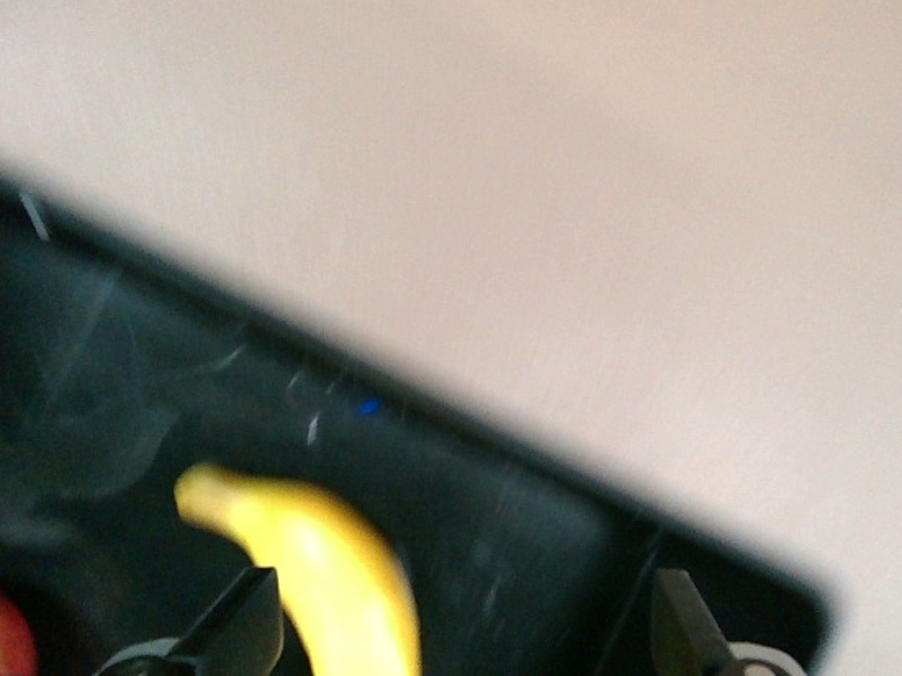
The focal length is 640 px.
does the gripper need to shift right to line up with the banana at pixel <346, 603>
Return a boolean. false
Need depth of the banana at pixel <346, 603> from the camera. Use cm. 22.9 cm
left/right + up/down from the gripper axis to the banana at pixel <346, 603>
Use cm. 4.8 cm to the left and 2.7 cm down
